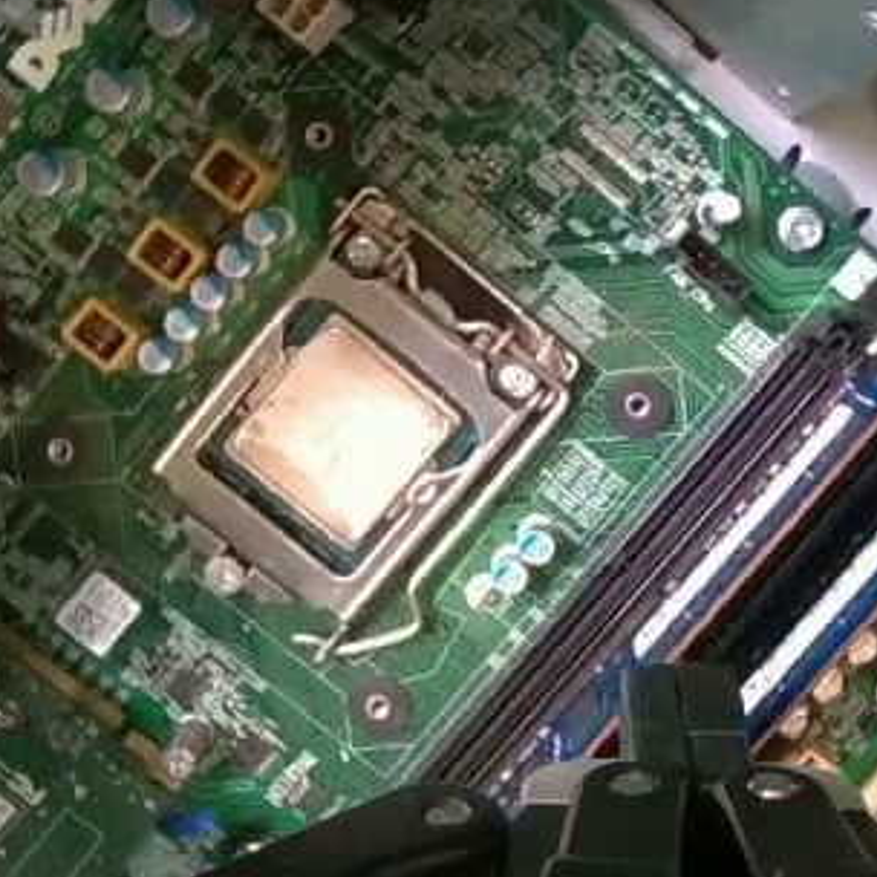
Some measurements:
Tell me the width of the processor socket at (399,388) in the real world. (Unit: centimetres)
6.6 centimetres.
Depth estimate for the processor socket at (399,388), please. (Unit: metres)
0.202 metres.
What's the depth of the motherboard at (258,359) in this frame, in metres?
0.203 metres.
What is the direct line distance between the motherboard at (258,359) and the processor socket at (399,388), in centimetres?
2.6 centimetres.
